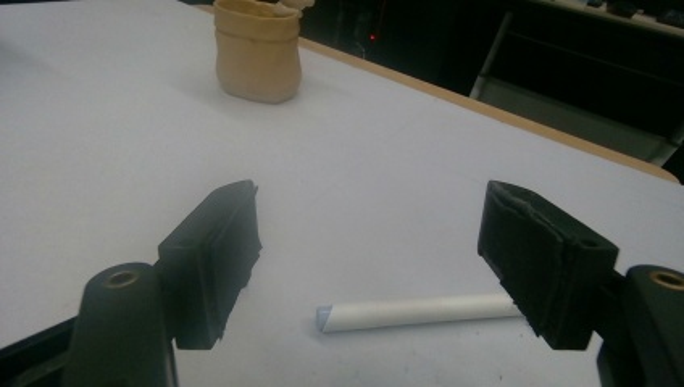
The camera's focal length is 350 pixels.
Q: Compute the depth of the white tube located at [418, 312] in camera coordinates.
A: Around 17.2 cm.
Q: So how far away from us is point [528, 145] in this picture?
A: Around 36.1 cm.
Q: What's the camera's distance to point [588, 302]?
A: 6.9 cm from the camera.
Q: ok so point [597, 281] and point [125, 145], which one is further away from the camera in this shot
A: It would be point [125, 145].
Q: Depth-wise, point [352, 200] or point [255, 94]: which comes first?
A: The closer one is point [352, 200].
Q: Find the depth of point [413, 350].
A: Somewhere near 16.7 cm.
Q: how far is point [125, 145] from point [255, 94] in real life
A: Somewhere around 12.6 cm.
